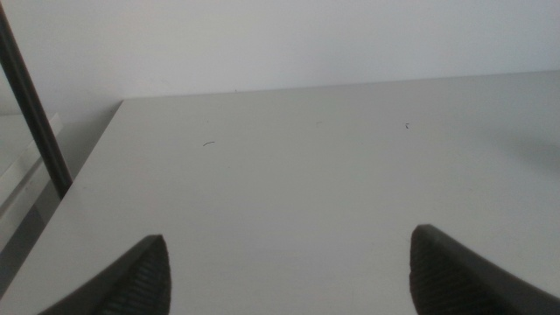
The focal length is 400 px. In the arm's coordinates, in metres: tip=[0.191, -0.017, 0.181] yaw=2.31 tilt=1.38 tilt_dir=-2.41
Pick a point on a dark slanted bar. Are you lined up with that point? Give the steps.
Dark slanted bar: pixel (32, 100)
Going straight down, the gripper lands: below the picture
Gap right in the picture ≈ -0.248 m
Gap up in the picture ≈ 0.287 m
Picture right, in the arm's axes = (cos(yaw), sin(yaw)) = (cos(2.31), sin(2.31)) = (-0.674, 0.739)
Picture up, in the arm's axes = (-sin(yaw), cos(yaw)) = (-0.739, -0.674)
Move = gap right · picture right + gap up · picture up = -0.248 · (-0.674, 0.739) + 0.287 · (-0.739, -0.674) = (-0.045, -0.377) m
New position = tip + move = (0.191, -0.017) + (-0.045, -0.377) = (0.146, -0.394) m
Length of the move = √((-0.045)² + (-0.377)²) = 0.380 m
Lined up (within 0.02 m)? 0.380 ≥ 0.02, so no
